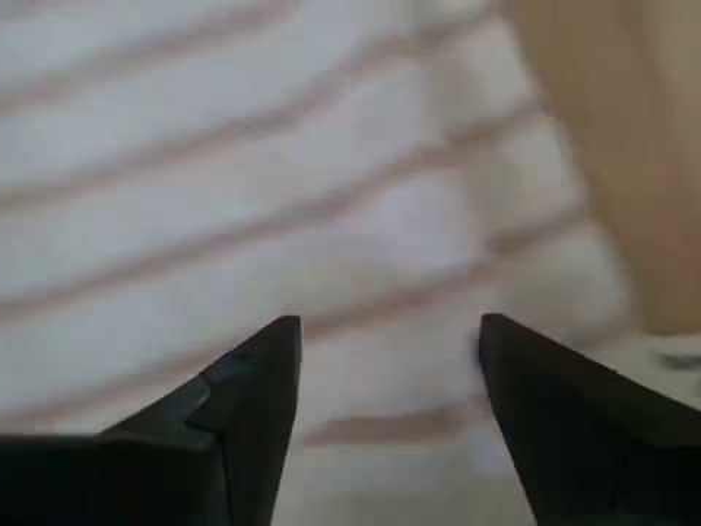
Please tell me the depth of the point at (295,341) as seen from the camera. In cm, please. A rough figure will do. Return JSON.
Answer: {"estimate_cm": 9}
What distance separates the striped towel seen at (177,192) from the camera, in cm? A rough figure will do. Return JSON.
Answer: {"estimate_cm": 15}
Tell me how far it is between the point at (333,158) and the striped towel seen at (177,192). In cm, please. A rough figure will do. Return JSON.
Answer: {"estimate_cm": 5}
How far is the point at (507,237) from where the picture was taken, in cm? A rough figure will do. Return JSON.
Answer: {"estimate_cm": 13}
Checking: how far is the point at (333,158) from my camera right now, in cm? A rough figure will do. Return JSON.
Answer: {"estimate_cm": 14}
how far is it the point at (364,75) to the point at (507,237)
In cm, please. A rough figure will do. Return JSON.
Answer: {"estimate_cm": 6}
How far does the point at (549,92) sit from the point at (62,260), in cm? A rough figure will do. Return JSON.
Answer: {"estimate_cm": 16}
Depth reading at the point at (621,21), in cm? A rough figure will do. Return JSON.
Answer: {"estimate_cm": 14}
